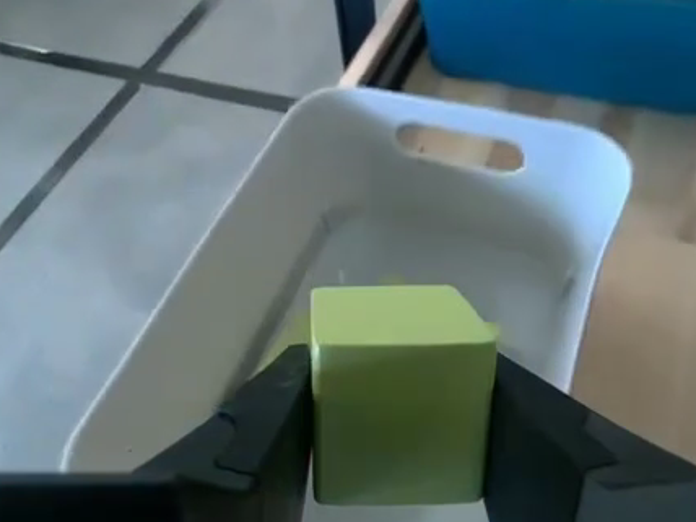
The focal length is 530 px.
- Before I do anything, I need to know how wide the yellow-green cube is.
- 2.9 centimetres.
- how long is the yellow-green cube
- 4.4 centimetres.
